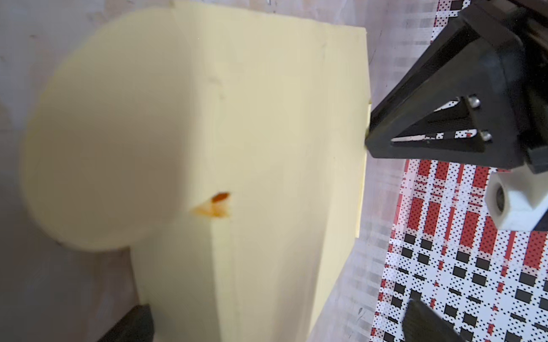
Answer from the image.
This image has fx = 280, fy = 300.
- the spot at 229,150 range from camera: 7.2 cm
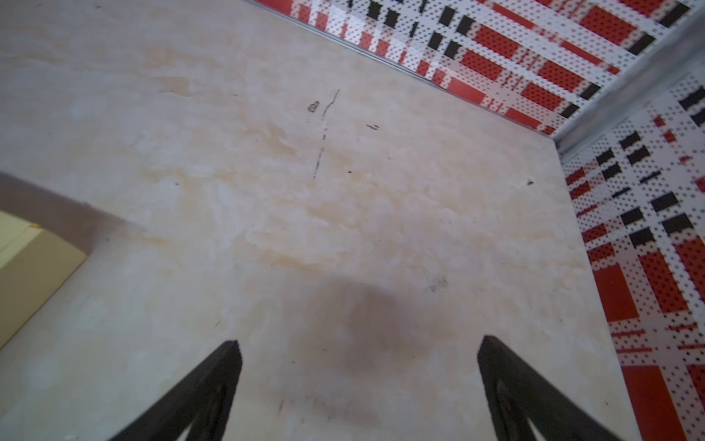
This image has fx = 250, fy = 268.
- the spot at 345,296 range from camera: 20.4 cm
